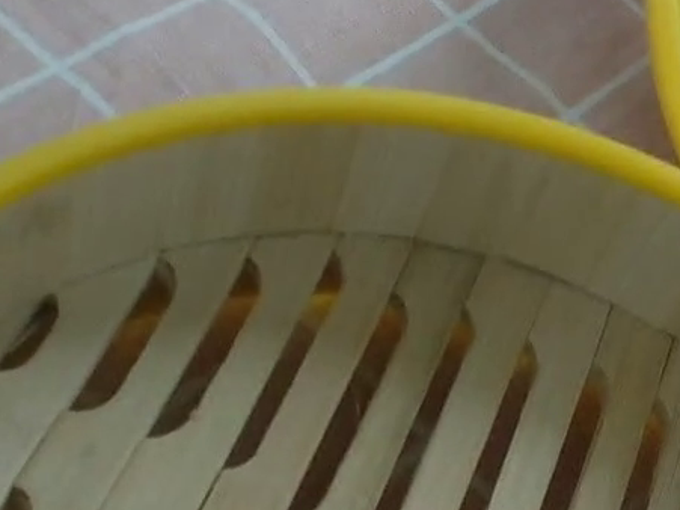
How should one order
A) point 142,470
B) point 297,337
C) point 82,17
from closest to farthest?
point 142,470, point 297,337, point 82,17

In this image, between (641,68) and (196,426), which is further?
(641,68)

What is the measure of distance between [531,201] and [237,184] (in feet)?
0.187

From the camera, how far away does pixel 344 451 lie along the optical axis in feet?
0.774

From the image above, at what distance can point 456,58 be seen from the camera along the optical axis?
1.082 feet

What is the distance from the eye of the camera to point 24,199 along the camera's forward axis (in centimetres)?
21.6

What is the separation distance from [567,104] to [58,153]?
14.9 cm

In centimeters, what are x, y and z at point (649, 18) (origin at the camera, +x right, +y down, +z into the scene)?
(7.2, -5.5, 31.9)

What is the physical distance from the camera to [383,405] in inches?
9.43

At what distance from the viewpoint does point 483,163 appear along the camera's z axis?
25.4 cm

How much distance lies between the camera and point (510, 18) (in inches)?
13.42

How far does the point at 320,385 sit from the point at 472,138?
0.054m

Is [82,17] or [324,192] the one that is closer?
[324,192]

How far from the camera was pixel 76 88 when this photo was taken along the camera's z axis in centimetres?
30.1

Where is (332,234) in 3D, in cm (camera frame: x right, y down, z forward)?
(-0.1, -0.4, 25.5)

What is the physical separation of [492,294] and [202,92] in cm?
8.9

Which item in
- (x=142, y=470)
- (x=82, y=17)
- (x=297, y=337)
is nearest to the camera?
(x=142, y=470)

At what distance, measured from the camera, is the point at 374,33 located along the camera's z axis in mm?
330

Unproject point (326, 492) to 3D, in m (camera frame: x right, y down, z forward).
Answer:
(-0.002, 0.040, 0.228)

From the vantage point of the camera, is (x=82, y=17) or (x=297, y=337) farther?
(x=82, y=17)

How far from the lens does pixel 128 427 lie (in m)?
0.225

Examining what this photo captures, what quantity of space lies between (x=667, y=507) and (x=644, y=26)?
15.2cm

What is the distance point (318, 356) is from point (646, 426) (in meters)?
0.063
